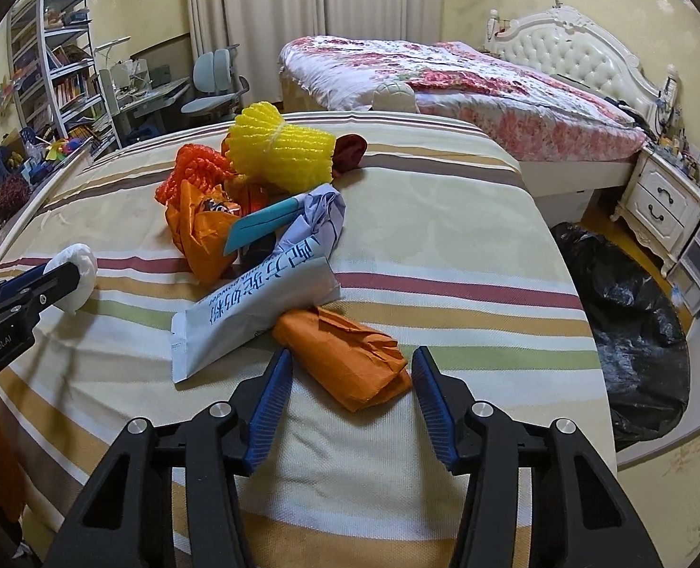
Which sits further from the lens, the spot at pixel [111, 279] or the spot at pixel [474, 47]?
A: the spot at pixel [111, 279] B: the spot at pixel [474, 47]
B
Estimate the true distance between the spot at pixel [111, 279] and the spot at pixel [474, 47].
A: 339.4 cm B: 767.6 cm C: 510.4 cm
A
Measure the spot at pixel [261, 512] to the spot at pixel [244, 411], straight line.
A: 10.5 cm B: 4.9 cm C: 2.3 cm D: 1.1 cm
B
